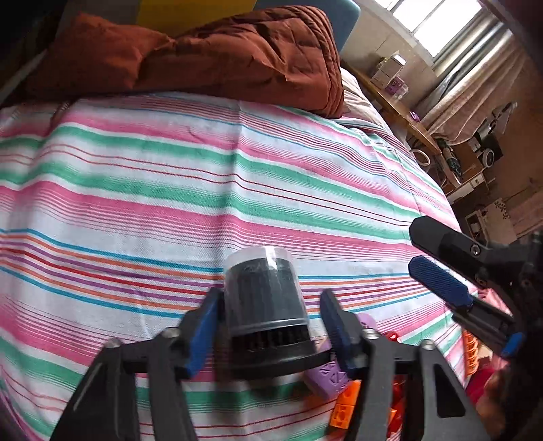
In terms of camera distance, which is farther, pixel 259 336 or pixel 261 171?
pixel 261 171

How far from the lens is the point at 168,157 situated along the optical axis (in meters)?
0.147

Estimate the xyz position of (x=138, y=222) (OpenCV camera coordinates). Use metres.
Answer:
(-0.086, 0.000, 0.116)

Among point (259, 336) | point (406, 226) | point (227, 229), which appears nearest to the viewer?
point (259, 336)

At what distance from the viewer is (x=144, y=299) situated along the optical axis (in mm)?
96

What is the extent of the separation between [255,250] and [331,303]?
4.8 cm

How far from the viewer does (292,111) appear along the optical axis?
26.0 cm

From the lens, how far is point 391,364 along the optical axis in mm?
51

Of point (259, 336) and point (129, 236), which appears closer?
point (259, 336)

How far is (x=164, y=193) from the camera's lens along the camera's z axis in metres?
0.133

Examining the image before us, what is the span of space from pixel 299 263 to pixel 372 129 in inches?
13.87

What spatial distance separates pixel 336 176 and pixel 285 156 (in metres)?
0.066

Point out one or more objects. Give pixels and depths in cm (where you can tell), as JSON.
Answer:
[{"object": "striped bedsheet", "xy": [136, 190], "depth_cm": 12.4}, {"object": "rust-brown quilt", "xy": [210, 57]}]

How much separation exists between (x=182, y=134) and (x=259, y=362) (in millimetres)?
181

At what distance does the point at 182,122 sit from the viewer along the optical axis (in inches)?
6.74

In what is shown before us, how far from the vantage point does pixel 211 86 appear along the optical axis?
0.194 meters

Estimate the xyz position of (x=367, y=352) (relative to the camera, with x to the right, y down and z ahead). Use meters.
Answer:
(0.038, 0.050, 0.062)

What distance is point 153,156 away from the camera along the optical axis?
0.466 ft
